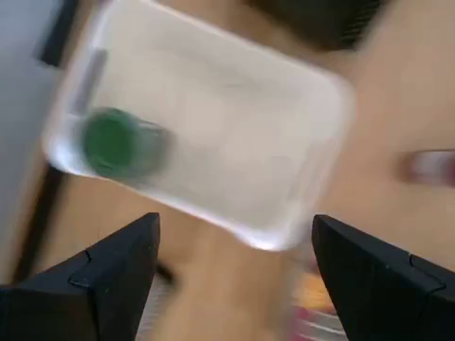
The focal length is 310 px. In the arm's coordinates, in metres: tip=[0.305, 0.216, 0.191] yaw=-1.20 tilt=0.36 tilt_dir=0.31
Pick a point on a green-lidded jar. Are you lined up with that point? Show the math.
Green-lidded jar: at (114, 142)
Spot straight below the gripper: (214, 194)
Gap right in the image ≈ -0.066 m
Gap up in the image ≈ 0.040 m
Image right, in the arm's axes = (cos(yaw), sin(yaw)) = (cos(-1.20), sin(-1.20)) = (0.362, -0.932)
Image up, in the arm's axes = (-sin(yaw), cos(yaw)) = (0.932, 0.362)
Move = gap right × image right + gap up × image up = -0.066 × (0.362, -0.932) + 0.040 × (0.932, 0.362) = (0.013, 0.076) m
New position = tip + move = (0.305, 0.216) + (0.013, 0.076) = (0.318, 0.292) m
Length of the move = √(0.013² + 0.076²) = 0.077 m
Lined up (within 0.02 m)? 0.077 ≥ 0.02, so no
